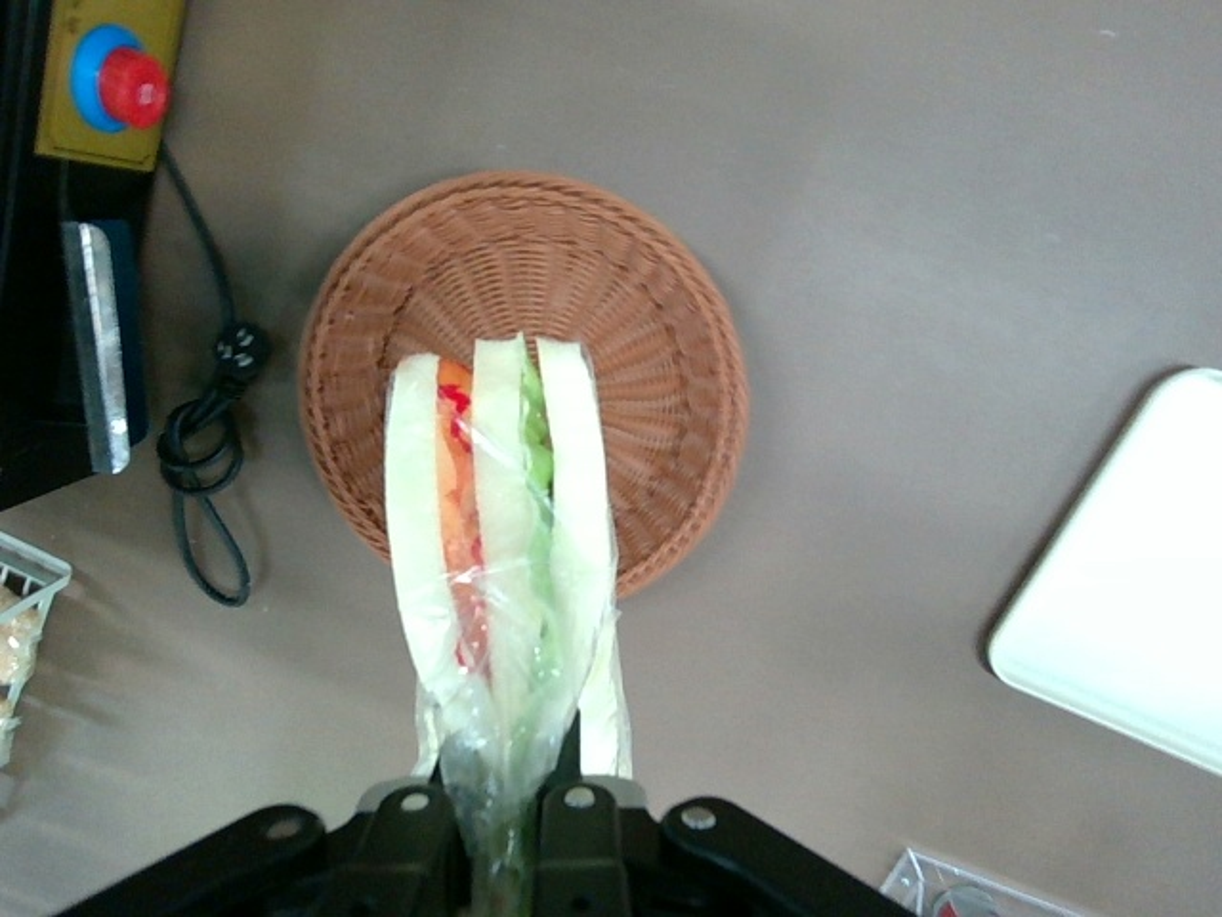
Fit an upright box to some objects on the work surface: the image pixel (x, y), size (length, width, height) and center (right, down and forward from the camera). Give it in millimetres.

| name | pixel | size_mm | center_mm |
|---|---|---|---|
| black power cord | [199, 449] | [317, 86, 30] | [-285, -52, 535] |

